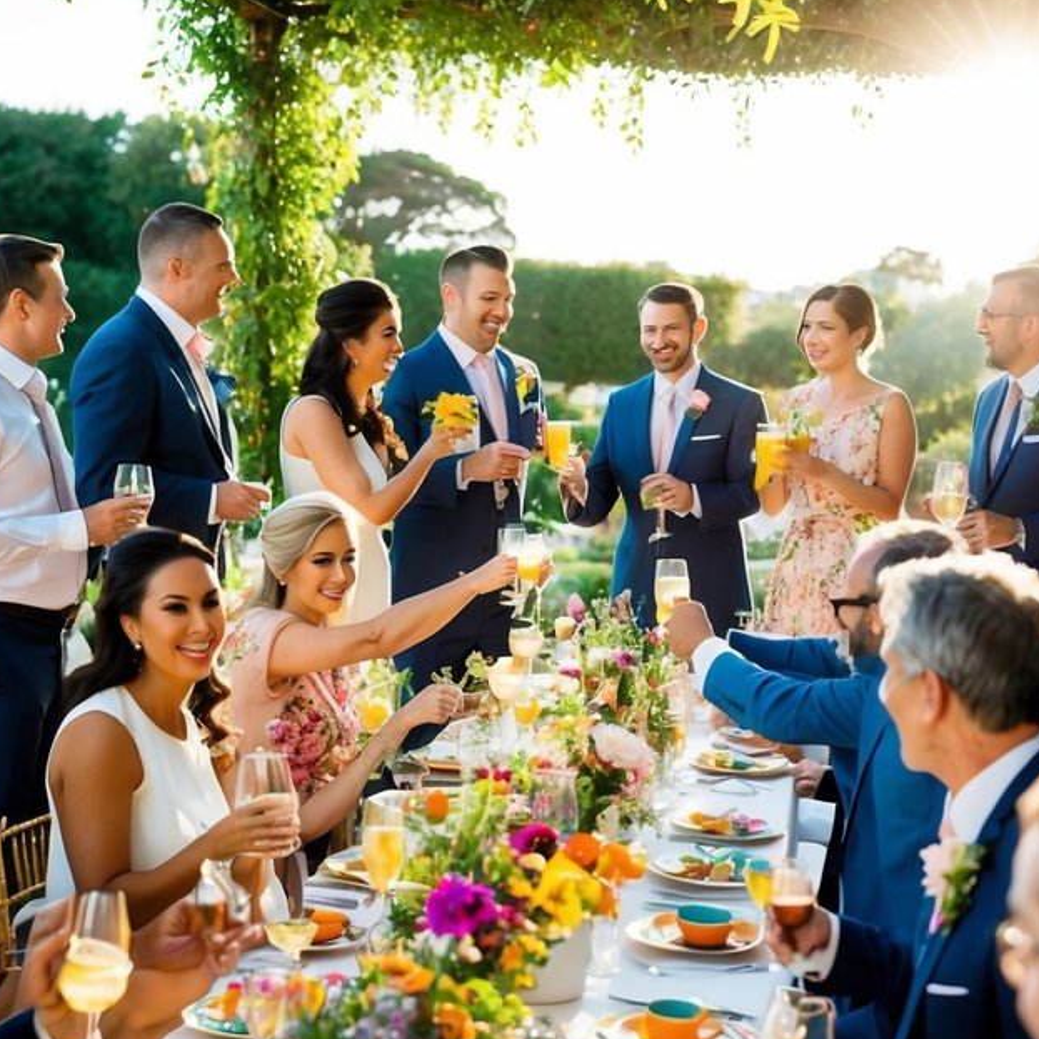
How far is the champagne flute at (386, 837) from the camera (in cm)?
260.4
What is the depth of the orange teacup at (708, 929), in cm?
303.9
